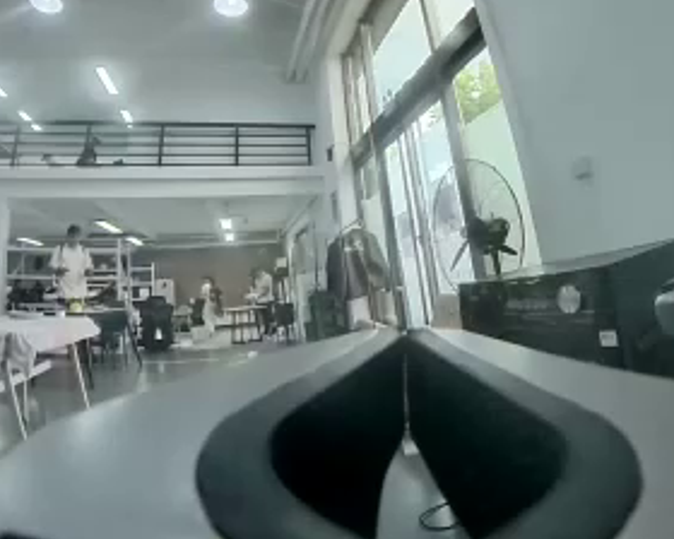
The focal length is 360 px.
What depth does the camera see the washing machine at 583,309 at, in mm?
Approximately 731 mm.
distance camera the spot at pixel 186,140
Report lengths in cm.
Depth: 554.5 cm.
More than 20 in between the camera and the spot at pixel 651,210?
yes
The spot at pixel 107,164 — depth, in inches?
Depth: 199.7 in.
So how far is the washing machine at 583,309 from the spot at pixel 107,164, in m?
6.139 m
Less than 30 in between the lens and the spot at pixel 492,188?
no
